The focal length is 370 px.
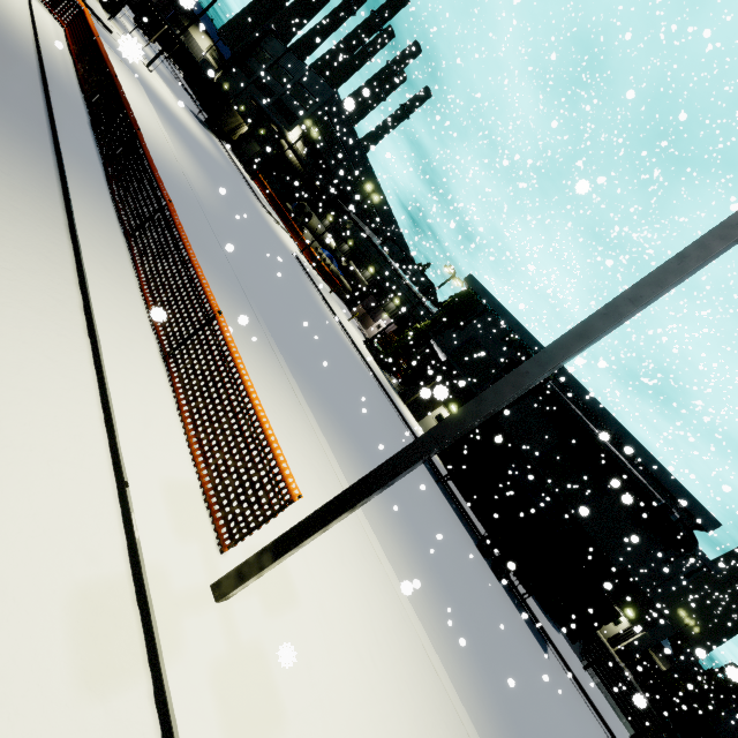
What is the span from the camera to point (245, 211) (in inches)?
969

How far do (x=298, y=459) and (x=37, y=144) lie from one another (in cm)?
733

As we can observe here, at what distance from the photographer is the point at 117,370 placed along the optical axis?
4.39m

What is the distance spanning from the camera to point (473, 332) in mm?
29688

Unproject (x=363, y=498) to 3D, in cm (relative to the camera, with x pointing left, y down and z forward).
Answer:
(5, 116, 331)

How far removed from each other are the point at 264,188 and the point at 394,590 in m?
49.3

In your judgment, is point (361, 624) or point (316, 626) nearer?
point (316, 626)

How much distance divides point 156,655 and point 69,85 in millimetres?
13319

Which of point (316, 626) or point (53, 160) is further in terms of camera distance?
point (53, 160)

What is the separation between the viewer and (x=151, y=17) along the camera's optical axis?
46875mm

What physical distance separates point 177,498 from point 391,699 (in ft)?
12.7

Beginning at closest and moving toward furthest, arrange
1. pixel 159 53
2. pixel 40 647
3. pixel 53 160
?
pixel 40 647
pixel 53 160
pixel 159 53

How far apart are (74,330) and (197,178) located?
1691cm

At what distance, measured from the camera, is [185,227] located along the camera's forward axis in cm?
1029

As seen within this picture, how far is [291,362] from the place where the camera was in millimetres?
11625

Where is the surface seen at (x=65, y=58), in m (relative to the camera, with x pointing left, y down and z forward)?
(9.00, -9.20, 10.93)

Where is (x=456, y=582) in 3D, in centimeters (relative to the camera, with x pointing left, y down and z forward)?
(-273, 670, 1156)

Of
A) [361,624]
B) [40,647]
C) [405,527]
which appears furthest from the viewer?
[405,527]

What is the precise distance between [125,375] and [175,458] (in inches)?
47.8

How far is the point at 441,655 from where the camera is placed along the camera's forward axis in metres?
7.50

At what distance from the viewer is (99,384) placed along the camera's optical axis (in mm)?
4203

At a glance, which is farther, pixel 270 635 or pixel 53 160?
pixel 53 160

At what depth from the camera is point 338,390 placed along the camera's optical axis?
1466 cm
